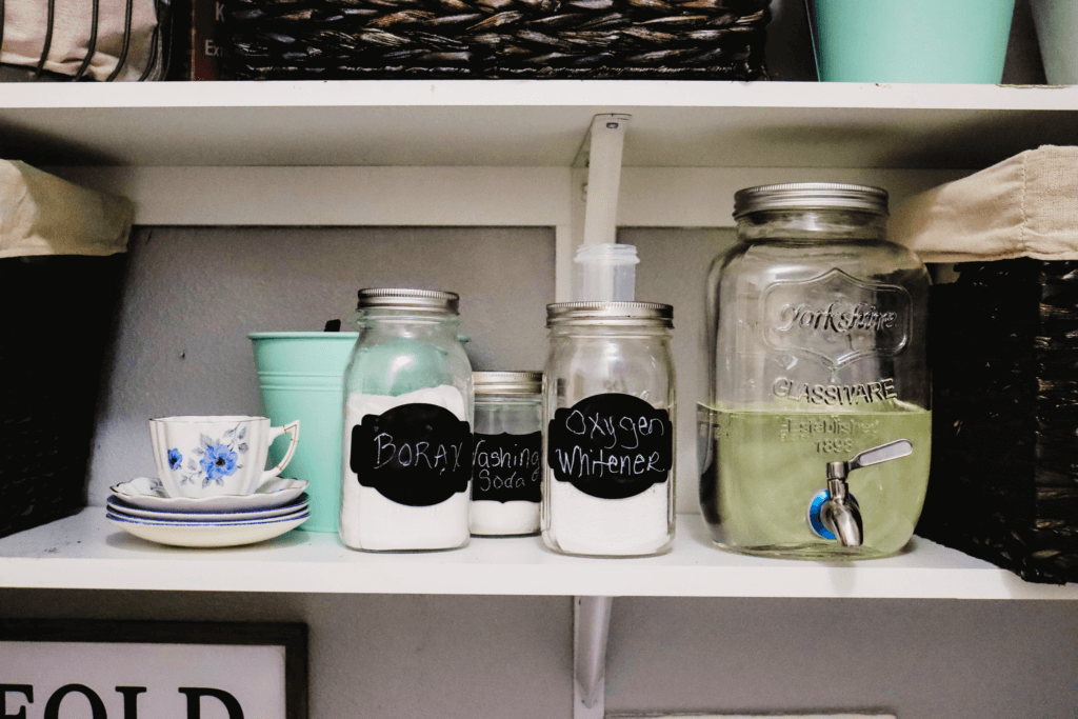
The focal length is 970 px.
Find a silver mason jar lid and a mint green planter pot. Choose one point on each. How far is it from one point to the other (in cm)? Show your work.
Silver mason jar lid: at (811, 197), depth ≈ 68.2 cm
Mint green planter pot: at (312, 403), depth ≈ 73.2 cm
Offset across the image ≈ 39.1 cm
Depth offset = 73.2 - 68.2 = 5.0 cm
Straight-line distance = √(offset across the image² + depth offset²) = √(39.1² + 5.0²) = 39.4 cm
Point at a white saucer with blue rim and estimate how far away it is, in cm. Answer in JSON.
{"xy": [207, 531], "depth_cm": 66.4}
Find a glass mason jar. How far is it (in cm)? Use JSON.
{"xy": [814, 377], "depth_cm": 68.0}
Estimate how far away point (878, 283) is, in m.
0.691
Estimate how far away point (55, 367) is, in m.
0.768
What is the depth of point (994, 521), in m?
0.666
